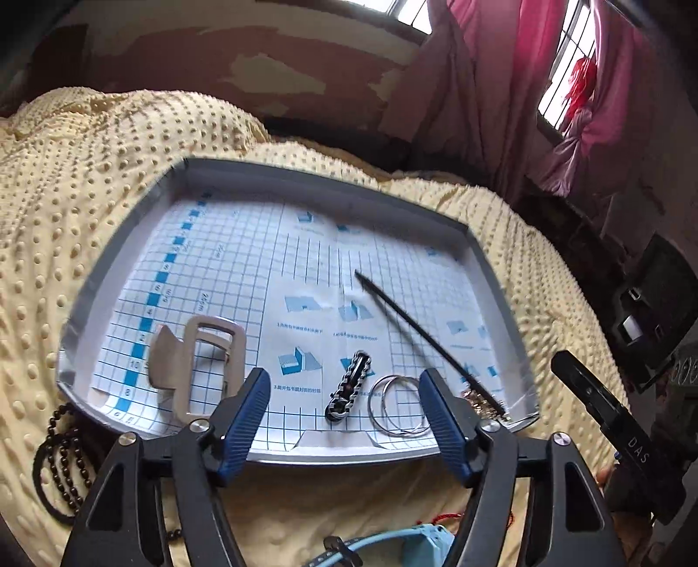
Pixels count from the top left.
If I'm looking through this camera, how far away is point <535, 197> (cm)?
95.7
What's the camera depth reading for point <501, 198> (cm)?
92.1
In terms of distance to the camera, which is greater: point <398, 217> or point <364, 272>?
point <398, 217>
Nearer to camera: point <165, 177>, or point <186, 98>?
point <165, 177>
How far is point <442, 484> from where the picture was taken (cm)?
14.4
